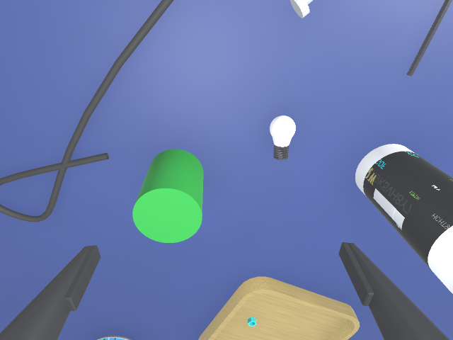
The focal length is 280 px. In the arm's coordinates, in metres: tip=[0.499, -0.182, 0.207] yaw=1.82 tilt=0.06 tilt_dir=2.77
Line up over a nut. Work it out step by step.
Nut: at (252, 321)
Spot straight below the gripper: (215, 143)
Gap right in the image ≈ 0.041 m
Gap up in the image ≈ -0.226 m
Image right, in the arm's axes = (cos(yaw), sin(yaw)) = (cos(1.82), sin(1.82)) = (-0.247, 0.969)
Image up, in the arm's axes = (-sin(yaw), cos(yaw)) = (-0.969, -0.247)
Move = gap right × image right + gap up × image up = 0.041 × (-0.247, 0.969) + (-0.226) × (-0.969, -0.247) = (0.209, 0.096) m
New position = tip + move = (0.499, -0.182) + (0.209, 0.096) = (0.708, -0.086) m
Distance to move = √(0.209² + 0.096²) = 0.230 m
Already lined up (within 0.02 m)? 0.230 ≥ 0.02, so no
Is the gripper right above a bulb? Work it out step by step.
Bulb: at (282, 135)
Spot straight below the gripper: (215, 143)
Gap right in the image ≈ 0.049 m
Gap up in the image ≈ 0.014 m
Image right, in the arm's axes = (cos(yaw), sin(yaw)) = (cos(1.82), sin(1.82)) = (-0.247, 0.969)
Image up, in the arm's axes = (-sin(yaw), cos(yaw)) = (-0.969, -0.247)
Move = gap right × image right + gap up × image up = 0.049 × (-0.247, 0.969) + 0.014 × (-0.969, -0.247) = (-0.026, 0.044) m
New position = tip + move = (0.499, -0.182) + (-0.026, 0.044) = (0.473, -0.138) m
Distance to move = √((-0.026)² + 0.044²) = 0.051 m
Lined up (within 0.02 m)? 0.051 ≥ 0.02, so no
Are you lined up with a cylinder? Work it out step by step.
Cylinder: at (170, 197)
Spot straight below the gripper: (215, 143)
Gap right in the image ≈ -0.030 m
Gap up in the image ≈ -0.011 m
Image right, in the arm's axes = (cos(yaw), sin(yaw)) = (cos(1.82), sin(1.82)) = (-0.247, 0.969)
Image up, in the arm's axes = (-sin(yaw), cos(yaw)) = (-0.969, -0.247)
Move = gap right × image right + gap up × image up = -0.030 × (-0.247, 0.969) + (-0.011) × (-0.969, -0.247) = (0.018, -0.026) m
New position = tip + move = (0.499, -0.182) + (0.018, -0.026) = (0.517, -0.208) m
Distance to move = √(0.018² + (-0.026)²) = 0.032 m
Lined up (within 0.02 m)? 0.032 ≥ 0.02, so no
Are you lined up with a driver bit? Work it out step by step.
Driver bit: at (429, 37)
Spot straight below the gripper: (215, 143)
Gap right in the image ≈ 0.150 m
Gap up in the image ≈ 0.080 m
Image right, in the arm's axes = (cos(yaw), sin(yaw)) = (cos(1.82), sin(1.82)) = (-0.247, 0.969)
Image up, in the arm's axes = (-sin(yaw), cos(yaw)) = (-0.969, -0.247)
Move = gap right × image right + gap up × image up = 0.150 × (-0.247, 0.969) + 0.080 × (-0.969, -0.247) = (-0.115, 0.126) m
New position = tip + move = (0.499, -0.182) + (-0.115, 0.126) = (0.384, -0.056) m
Distance to move = √((-0.115)² + 0.126²) = 0.171 m
Lined up (within 0.02 m)? 0.171 ≥ 0.02, so no
